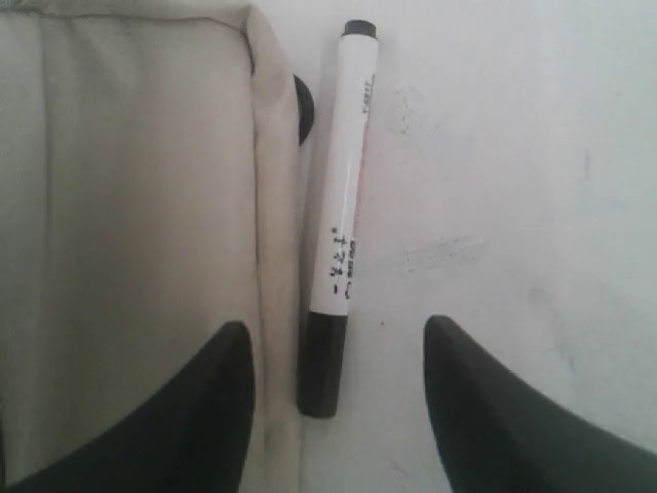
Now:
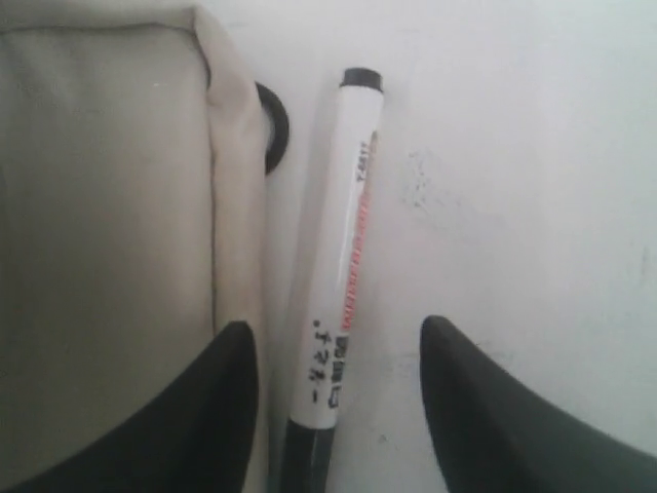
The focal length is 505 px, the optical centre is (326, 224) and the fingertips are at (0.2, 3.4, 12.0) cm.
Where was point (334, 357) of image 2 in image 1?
[348, 257]
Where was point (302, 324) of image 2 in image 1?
[320, 231]
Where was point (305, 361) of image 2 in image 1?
[325, 261]
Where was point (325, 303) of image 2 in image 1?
[339, 214]
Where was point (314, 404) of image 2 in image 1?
[335, 294]
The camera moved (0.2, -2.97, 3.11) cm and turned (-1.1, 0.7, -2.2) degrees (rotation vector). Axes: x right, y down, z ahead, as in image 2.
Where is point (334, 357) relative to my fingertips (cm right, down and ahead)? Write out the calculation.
Same point in image 1: (348, 257)
Lens distortion: small
Corrected for the turn = (348, 257) rotated by (1.1, -0.7, 2.2) degrees = (341, 248)
Shift in y = 248 - 357 = -109 px
Pixels from centre = 248 - 224 = 24 px
Depth = (focal length * move down - pixels from centre * move ahead) / shift = (505 * (-2.97) - 24 * 3.11) / (-109) = (-1499.85 - 74.64) / (-109) = -1574.49 / (-109) = 14.4 cm
Right of the camera = (x - centre x) * depth / focal length = (334 - 326) * 14.4 / 505 = 0.2 cm
Down from the camera = (y - centre y) * depth / focal length = (357 - 224) * 14.4 / 505 = 3.8 cm
From the fingertips = (right, down, depth) - fingertips = (0.2, 3.8, 14.4) - (0.2, 3.4, 12.0) = (0.0, 0.4, 2.4) cm
Would closing now pinch that exact spot? no
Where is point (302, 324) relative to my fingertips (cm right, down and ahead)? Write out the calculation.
Same point in image 1: (320, 231)
Lens distortion: small
Corrected for the turn = (320, 231) rotated by (1.1, -0.7, 2.2) degrees = (314, 221)
Shift in y = 221 - 324 = -103 px
Pixels from centre = 221 - 224 = -3 px
Depth = (focal length * move down - pixels from centre * move ahead) / shift = (505 * (-2.97) - (-3) * 3.11) / (-103) = (-1499.85 - (-9.33)) / (-103) = -1490.52 / (-103) = 14.5 cm
Right of the camera = (x - centre x) * depth / focal length = (302 - 326) * 14.5 / 505 = -0.7 cm
Down from the camera = (y - centre y) * depth / focal length = (324 - 224) * 14.5 / 505 = 2.9 cm
From the fingertips = (right, down, depth) - fingertips = (-0.7, 2.9, 14.5) - (0.2, 3.4, 12.0) = (-0.9, -0.5, 2.5) cm
Would closing now pinch that exact spot? no
